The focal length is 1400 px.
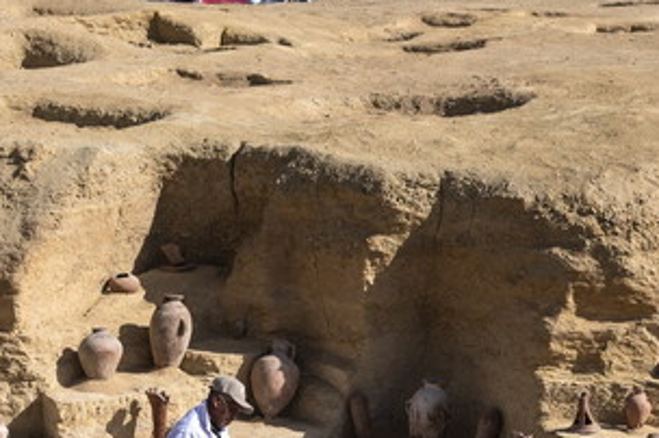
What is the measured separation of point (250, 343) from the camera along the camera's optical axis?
1009 centimetres

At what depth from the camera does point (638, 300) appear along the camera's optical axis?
9.29 m

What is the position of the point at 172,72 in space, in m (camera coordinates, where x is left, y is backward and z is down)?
(1.56, -13.89, -1.45)

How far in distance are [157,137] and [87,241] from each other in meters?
1.12

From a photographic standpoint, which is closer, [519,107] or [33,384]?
[33,384]

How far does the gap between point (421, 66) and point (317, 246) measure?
494cm

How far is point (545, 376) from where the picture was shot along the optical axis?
915 cm

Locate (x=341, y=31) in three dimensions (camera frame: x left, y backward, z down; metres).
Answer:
(-0.15, -18.39, -2.44)

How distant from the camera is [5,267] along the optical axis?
9.34 meters

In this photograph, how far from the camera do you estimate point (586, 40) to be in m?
16.8

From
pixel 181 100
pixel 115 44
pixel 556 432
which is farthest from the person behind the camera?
pixel 115 44

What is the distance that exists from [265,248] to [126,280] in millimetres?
1040

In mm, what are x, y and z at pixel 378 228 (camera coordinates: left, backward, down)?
(-338, -9777, 68)

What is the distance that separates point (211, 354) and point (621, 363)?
2778 mm

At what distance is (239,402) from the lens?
754 cm

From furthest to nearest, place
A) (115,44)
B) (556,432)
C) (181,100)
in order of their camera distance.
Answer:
1. (115,44)
2. (181,100)
3. (556,432)

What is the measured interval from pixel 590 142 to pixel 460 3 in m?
14.6

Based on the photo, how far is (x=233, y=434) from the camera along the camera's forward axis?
942cm

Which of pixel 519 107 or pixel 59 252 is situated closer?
pixel 59 252

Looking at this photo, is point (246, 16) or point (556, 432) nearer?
point (556, 432)

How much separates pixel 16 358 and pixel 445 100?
15.8 feet

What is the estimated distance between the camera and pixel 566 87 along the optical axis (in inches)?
491

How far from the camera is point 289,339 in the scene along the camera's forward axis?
33.1 ft
